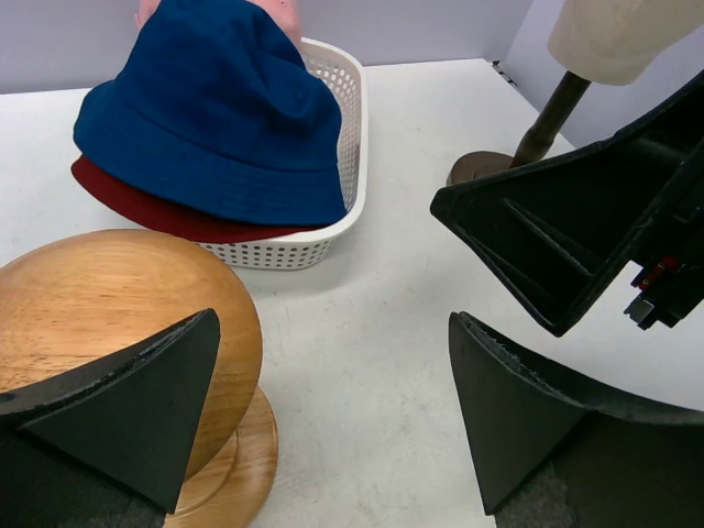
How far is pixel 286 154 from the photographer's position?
0.38m

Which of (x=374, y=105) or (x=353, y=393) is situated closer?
(x=353, y=393)

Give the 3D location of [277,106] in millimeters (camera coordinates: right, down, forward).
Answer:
(-58, -131, 346)

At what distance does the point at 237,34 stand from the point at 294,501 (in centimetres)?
36.0

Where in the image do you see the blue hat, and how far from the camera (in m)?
(209, 110), 0.331 m

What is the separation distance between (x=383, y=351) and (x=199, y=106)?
273mm

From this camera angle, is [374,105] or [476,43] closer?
[374,105]

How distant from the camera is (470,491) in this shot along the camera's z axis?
1.208 feet

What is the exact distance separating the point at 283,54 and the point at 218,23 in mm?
78

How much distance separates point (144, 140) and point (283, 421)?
255mm

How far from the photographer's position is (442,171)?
61.2cm

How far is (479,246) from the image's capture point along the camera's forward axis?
178mm

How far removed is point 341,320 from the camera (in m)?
0.44

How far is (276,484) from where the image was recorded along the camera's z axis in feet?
1.12

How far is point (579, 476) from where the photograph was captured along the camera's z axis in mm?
66

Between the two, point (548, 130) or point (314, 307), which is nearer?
point (314, 307)

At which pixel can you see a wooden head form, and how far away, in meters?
[121, 297], 0.162 meters

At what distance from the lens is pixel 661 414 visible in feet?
0.21

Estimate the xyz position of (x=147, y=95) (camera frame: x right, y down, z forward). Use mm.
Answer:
(-153, -132, 326)
